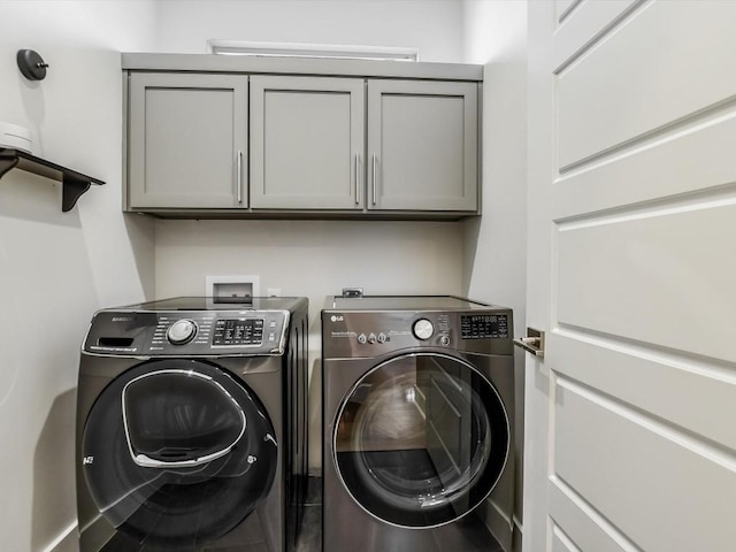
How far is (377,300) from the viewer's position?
74.4 inches

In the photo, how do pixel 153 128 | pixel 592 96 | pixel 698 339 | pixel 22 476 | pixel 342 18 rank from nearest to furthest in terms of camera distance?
1. pixel 698 339
2. pixel 592 96
3. pixel 22 476
4. pixel 153 128
5. pixel 342 18

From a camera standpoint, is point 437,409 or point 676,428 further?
point 437,409

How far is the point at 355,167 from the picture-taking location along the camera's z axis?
5.89ft

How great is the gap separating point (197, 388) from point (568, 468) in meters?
1.11

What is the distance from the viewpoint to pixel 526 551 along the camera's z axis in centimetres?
118

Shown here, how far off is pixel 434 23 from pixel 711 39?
1.92m

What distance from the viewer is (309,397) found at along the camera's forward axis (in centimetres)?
205

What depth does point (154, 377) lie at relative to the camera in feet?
4.03

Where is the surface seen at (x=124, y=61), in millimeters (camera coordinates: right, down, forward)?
(-1103, -972, 1705)

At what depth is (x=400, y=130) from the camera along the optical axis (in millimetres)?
1812

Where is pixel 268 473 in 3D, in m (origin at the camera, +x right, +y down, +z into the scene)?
(-0.33, 0.65, 1.25)

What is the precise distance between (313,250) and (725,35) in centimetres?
180

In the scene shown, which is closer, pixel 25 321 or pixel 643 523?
pixel 643 523

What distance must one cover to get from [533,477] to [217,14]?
2640mm

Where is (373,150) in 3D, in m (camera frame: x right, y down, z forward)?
(0.02, -0.60, 1.80)

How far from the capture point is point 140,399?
1.24 metres

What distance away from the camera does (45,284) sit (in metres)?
1.28

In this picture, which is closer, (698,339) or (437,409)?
(698,339)

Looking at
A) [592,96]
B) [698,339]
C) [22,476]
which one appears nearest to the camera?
[698,339]

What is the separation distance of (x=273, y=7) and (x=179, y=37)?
544 mm

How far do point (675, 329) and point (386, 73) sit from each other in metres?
1.61

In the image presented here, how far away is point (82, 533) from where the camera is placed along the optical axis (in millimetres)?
1237
